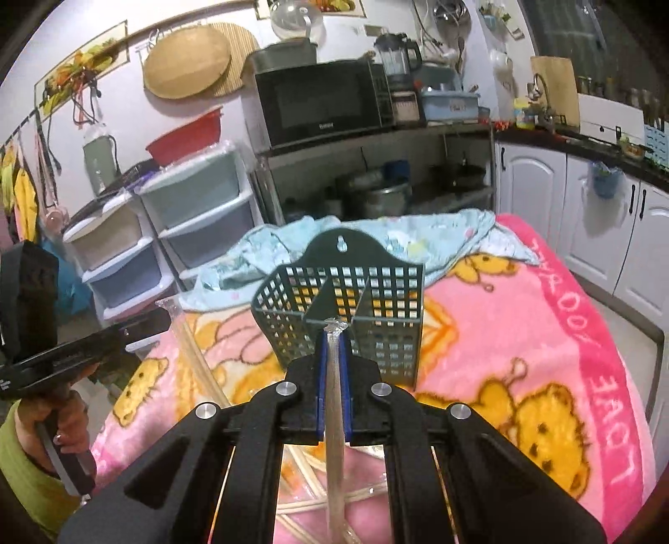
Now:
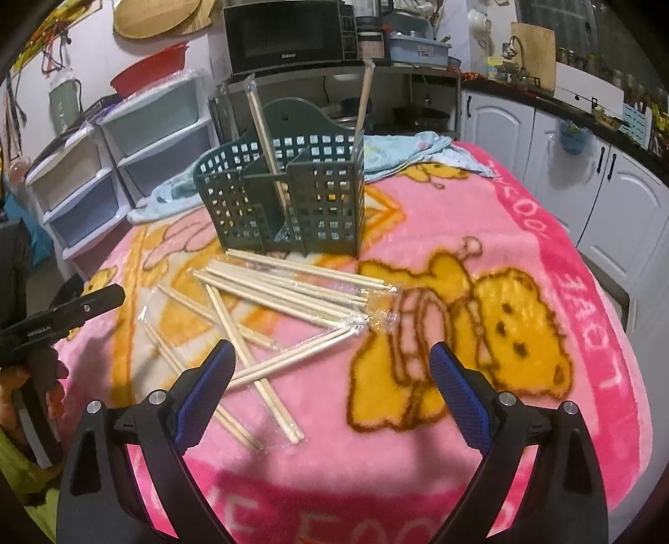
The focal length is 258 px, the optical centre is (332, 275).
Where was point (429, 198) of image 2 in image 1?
[479, 306]
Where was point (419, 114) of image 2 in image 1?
[455, 171]
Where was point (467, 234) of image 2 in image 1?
[515, 354]
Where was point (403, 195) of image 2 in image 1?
[455, 305]
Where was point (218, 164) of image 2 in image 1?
[274, 290]
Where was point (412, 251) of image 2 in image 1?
[465, 380]
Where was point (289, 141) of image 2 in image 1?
[347, 271]
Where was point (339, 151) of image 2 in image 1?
[399, 284]
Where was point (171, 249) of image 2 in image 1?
[226, 355]
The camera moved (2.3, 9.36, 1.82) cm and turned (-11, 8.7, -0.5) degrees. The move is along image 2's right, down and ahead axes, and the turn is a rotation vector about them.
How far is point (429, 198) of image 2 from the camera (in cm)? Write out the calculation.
Match in image 1: (479, 306)
Lens distortion: too large to triangulate
Depth: about 34.8 cm
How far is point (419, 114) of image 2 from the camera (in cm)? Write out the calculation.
Match in image 1: (455, 171)
Lens distortion: too large to triangulate
Depth: about 110.1 cm
